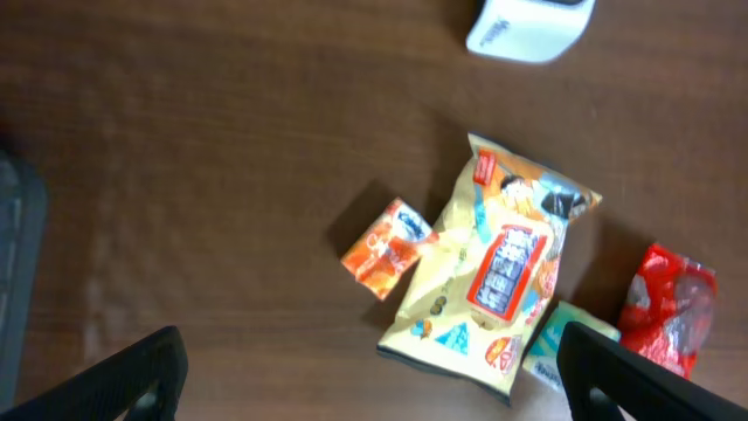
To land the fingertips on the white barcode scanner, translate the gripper 0.126 meters to the right, 0.069 meters up and 0.278 meters forward.
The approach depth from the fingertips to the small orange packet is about 0.210 meters.
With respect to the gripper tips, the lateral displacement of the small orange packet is 0.021 meters to the right.
